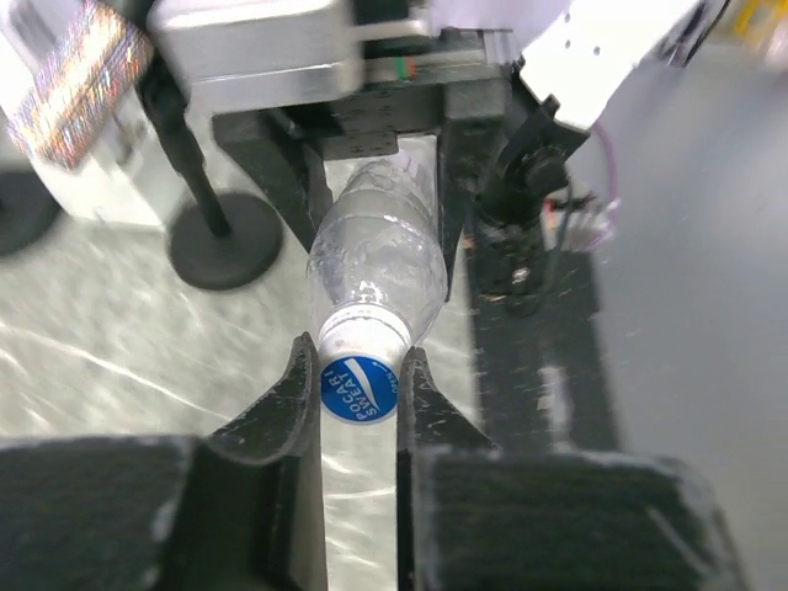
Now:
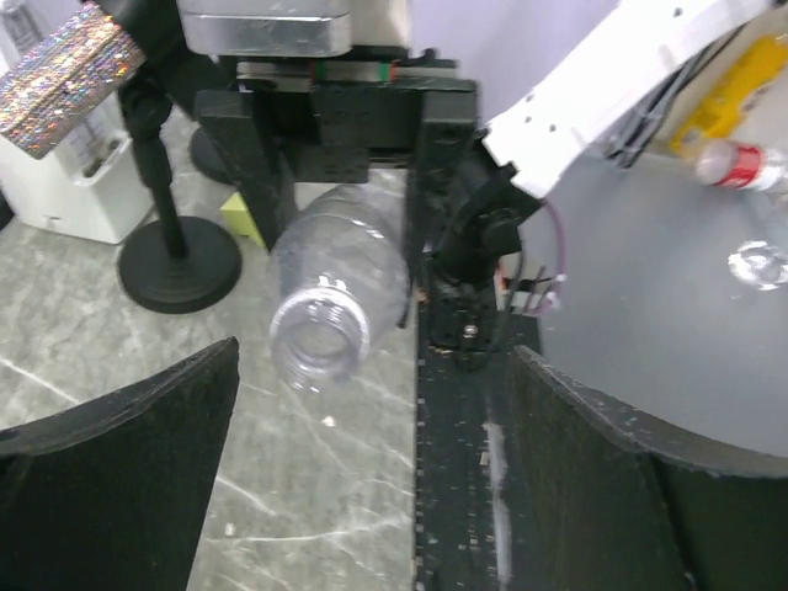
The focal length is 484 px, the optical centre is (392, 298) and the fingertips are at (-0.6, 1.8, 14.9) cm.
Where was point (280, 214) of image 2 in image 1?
[311, 213]
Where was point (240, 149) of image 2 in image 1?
[263, 161]
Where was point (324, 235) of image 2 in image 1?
[357, 241]
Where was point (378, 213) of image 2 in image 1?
[411, 193]
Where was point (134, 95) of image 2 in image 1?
[152, 86]
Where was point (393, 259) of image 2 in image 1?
[429, 251]
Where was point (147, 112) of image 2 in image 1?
[167, 103]
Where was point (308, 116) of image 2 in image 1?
[326, 116]
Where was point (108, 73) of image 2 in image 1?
[123, 74]
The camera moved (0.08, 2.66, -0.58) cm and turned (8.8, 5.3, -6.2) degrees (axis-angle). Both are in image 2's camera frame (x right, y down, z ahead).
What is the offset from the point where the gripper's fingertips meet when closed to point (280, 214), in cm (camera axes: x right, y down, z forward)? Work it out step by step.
In image 1: (311, 213)
Lens distortion: small
Without the rotation = (311, 213) rotated by (-8.8, -5.3, 6.2) degrees = (272, 277)
Disparity in y = 277 - 214 = 63 px
Pixels from centre = 277 - 298 = -21 px
Depth = (focal length * move down - pixels from centre * move ahead) / disparity = (484 * 2.66 - (-21) * (-0.58)) / 63 = (1287.44 - 12.18) / 63 = 1275.26 / 63 = 20.2 cm
Right of the camera = (x - centre x) * depth / focal length = (280 - 392) * 20.2 / 484 = -4.7 cm
Down from the camera = (y - centre y) * depth / focal length = (214 - 298) * 20.2 / 484 = -3.5 cm
Offset = (right, down, depth) - fingertips = (-4.7, -3.5, 20.2) - (-0.6, 1.8, 14.9) = (-4.1, -5.3, 5.3) cm
Would closing now pinch that exact spot? no
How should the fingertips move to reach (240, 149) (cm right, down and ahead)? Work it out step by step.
In image 1: (263, 161)
Lens distortion: small
Without the rotation = (263, 161) rotated by (-8.8, -5.3, 6.2) degrees = (231, 221)
Disparity in y = 221 - 149 = 72 px
Pixels from centre = 221 - 298 = -77 px
Depth = (focal length * move down - pixels from centre * move ahead) / disparity = (484 * 2.66 - (-77) * (-0.58)) / 72 = (1287.44 - 44.66) / 72 = 1242.78 / 72 = 17.3 cm
Right of the camera = (x - centre x) * depth / focal length = (240 - 392) * 17.3 / 484 = -5.4 cm
Down from the camera = (y - centre y) * depth / focal length = (149 - 298) * 17.3 / 484 = -5.3 cm
Offset = (right, down, depth) - fingertips = (-5.4, -5.3, 17.3) - (-0.6, 1.8, 14.9) = (-4.8, -7.1, 2.4) cm
Would closing now pinch that exact spot? no
